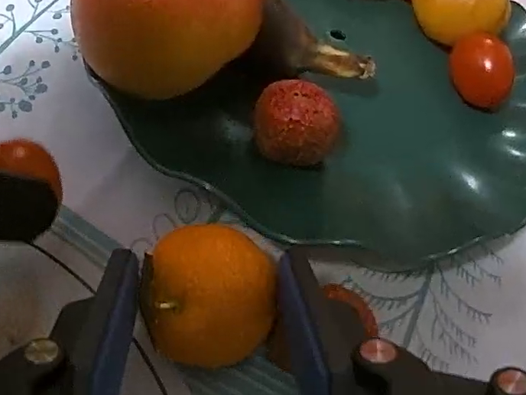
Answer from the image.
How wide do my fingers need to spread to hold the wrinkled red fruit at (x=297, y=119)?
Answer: That'd be about 3.0cm.
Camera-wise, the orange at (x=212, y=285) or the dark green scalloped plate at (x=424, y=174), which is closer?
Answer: the orange
